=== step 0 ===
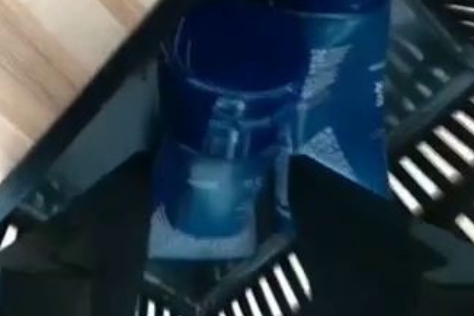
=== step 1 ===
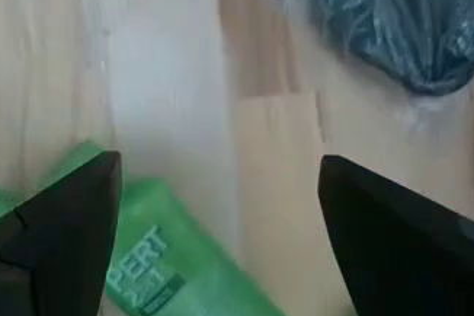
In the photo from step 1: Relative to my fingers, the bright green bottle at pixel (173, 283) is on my left.
